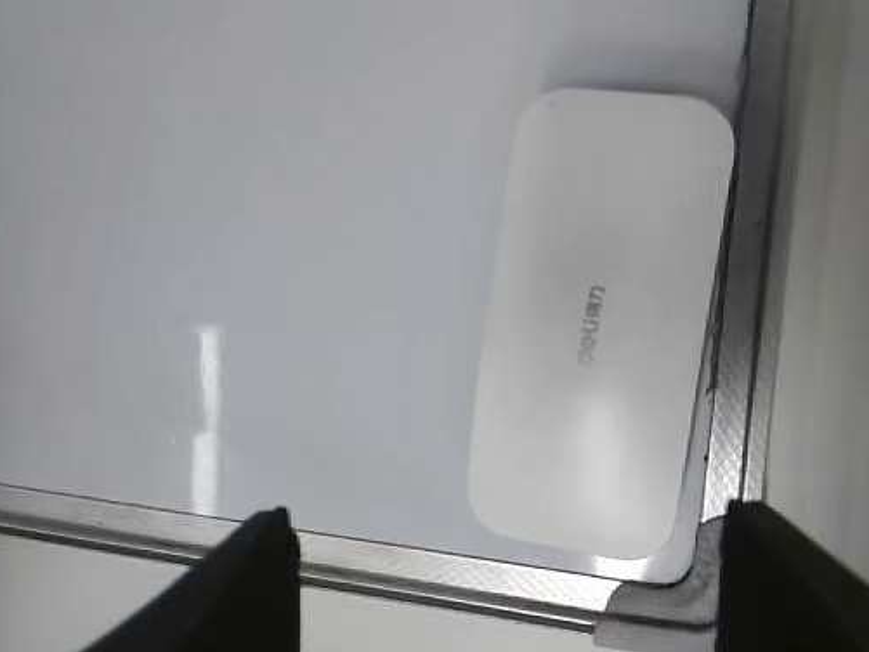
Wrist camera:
Would lining up on the eraser mean heading right?
[a] Yes
[b] No
a
the depth at the eraser?
[a] 9.7 in
[b] 71.4 in
[c] 36.6 in
[d] 18.8 in
a
